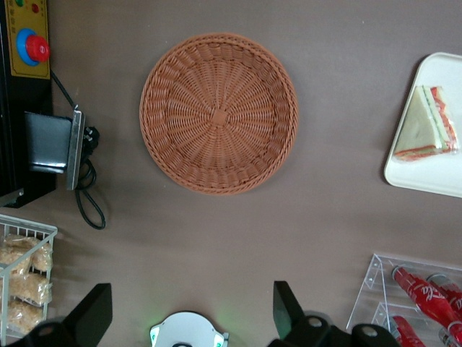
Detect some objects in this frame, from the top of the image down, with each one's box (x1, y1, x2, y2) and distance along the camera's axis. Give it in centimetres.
- round wicker basket: [140, 33, 298, 194], 55.7 cm
- white tray: [384, 53, 462, 197], 59.5 cm
- wrapped sandwich: [394, 86, 458, 161], 50.4 cm
- white wire basket: [0, 215, 58, 346], 63.1 cm
- plastic-wrapped bread: [4, 234, 53, 271], 61.5 cm
- plastic-wrapped bread: [0, 246, 32, 275], 59.9 cm
- clear plastic bin: [346, 254, 462, 347], 68.2 cm
- red coca-cola bottle: [392, 266, 462, 343], 56.6 cm
- plastic-wrapped bread: [9, 273, 51, 307], 62.2 cm
- plastic-wrapped bread: [7, 301, 44, 334], 63.7 cm

